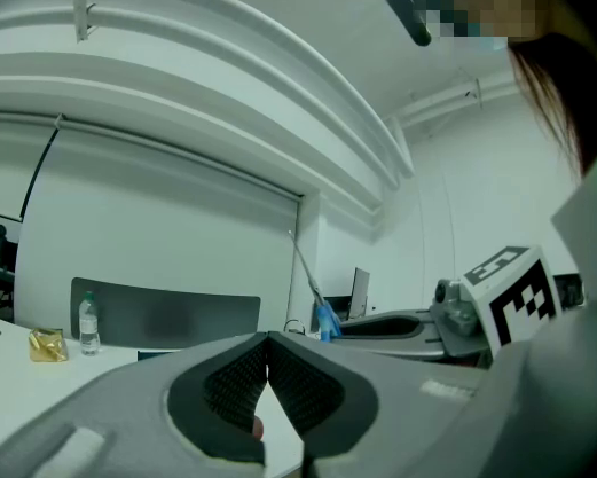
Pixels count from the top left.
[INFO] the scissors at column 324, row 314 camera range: 0.5 feet
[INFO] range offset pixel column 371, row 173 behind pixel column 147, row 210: 4.1 feet
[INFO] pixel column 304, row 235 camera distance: 4.5 feet
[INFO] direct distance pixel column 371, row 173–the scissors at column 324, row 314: 7.1 feet
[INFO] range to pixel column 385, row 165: 6.1 feet
